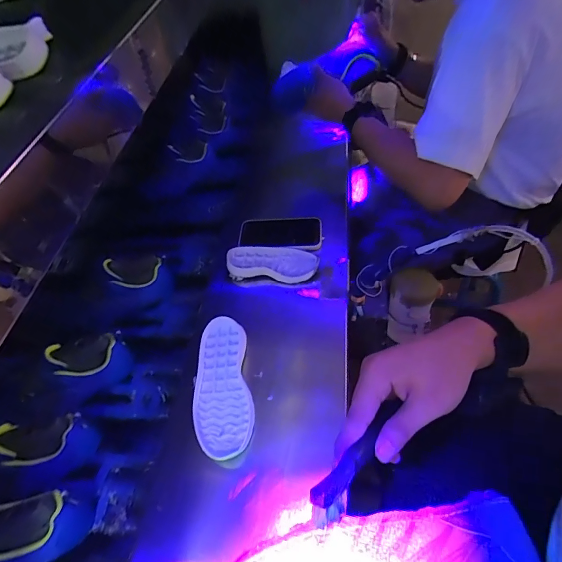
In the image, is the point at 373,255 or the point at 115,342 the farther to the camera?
the point at 373,255

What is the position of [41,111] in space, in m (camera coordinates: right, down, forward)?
(-0.309, -0.219, 0.496)

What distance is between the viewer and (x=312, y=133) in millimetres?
959

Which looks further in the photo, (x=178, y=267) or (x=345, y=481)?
(x=178, y=267)

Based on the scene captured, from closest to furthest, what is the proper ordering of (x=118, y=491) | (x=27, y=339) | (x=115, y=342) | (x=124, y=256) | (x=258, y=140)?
1. (x=118, y=491)
2. (x=115, y=342)
3. (x=27, y=339)
4. (x=124, y=256)
5. (x=258, y=140)

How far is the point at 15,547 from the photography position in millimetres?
439

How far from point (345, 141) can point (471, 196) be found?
0.329 meters

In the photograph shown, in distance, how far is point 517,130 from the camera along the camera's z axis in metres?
0.574

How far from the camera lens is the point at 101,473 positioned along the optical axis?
21.04 inches

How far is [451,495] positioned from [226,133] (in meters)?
0.928

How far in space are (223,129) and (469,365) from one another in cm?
89.6

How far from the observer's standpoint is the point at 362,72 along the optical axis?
0.677m

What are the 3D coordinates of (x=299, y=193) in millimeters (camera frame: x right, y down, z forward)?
(45, -214, 921)

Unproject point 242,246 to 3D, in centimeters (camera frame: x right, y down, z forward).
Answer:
(-7.1, -6.4, 70.0)

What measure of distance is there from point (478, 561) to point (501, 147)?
560mm

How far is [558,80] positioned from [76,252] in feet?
3.137

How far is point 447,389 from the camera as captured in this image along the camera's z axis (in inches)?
12.48

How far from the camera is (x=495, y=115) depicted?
0.541m

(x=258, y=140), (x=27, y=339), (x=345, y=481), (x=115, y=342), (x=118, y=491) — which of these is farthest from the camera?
(x=258, y=140)

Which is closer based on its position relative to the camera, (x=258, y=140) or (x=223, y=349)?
(x=223, y=349)

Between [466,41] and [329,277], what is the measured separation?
0.396 metres

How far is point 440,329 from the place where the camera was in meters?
0.357

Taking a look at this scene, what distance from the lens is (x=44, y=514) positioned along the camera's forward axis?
17.67 inches
